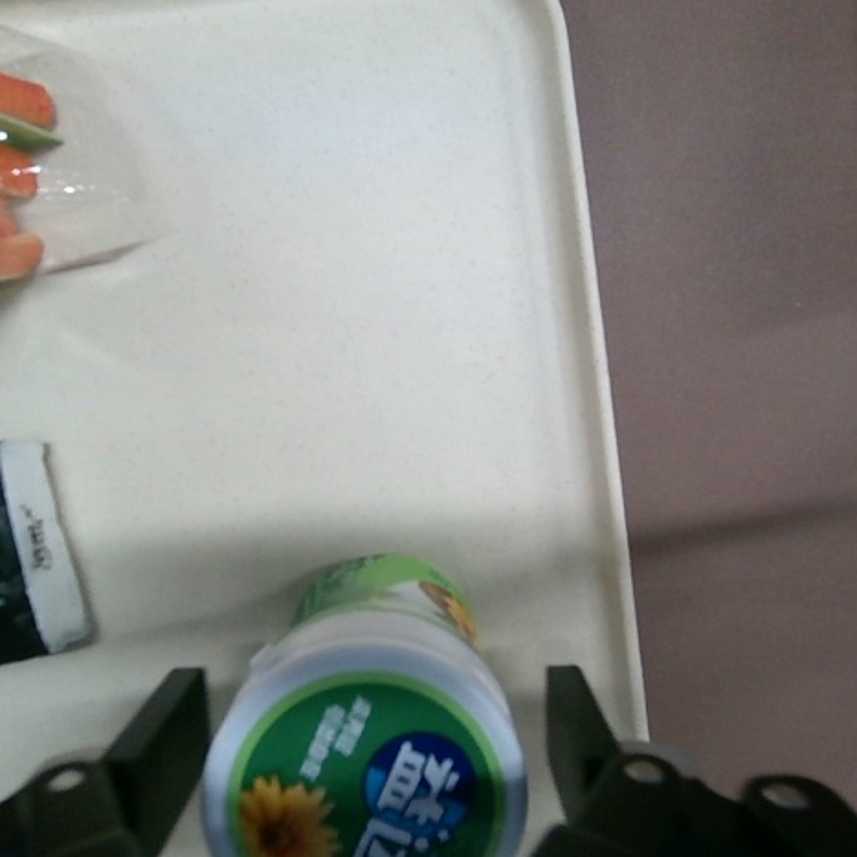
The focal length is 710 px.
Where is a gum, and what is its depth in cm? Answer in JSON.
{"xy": [366, 769], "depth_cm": 11.5}
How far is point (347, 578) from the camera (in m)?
0.173
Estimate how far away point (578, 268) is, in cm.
19.4
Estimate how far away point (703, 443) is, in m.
0.199
